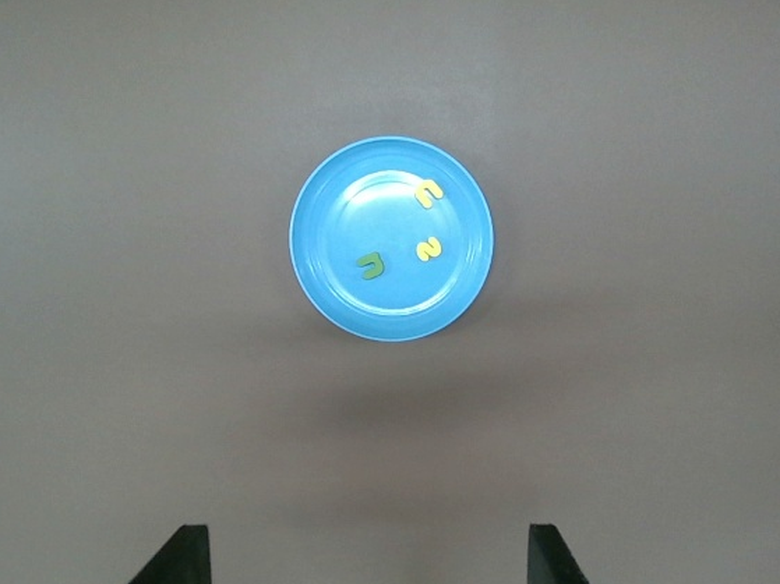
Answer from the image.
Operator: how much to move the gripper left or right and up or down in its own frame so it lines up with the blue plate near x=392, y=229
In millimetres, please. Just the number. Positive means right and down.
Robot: [-2, -131]
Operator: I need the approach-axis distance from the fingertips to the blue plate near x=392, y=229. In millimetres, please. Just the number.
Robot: 388
